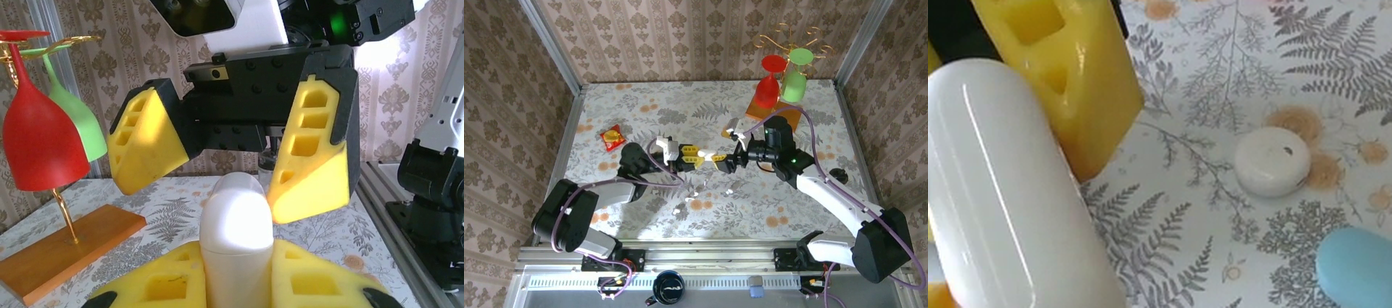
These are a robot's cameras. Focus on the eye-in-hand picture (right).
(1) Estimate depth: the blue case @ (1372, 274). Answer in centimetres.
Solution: The depth is 31.9cm.
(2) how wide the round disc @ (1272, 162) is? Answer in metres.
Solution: About 0.049m.
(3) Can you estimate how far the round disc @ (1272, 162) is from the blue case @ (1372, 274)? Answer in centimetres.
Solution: Somewhere around 9.4cm.
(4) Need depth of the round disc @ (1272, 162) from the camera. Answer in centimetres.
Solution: Depth: 38.1cm.
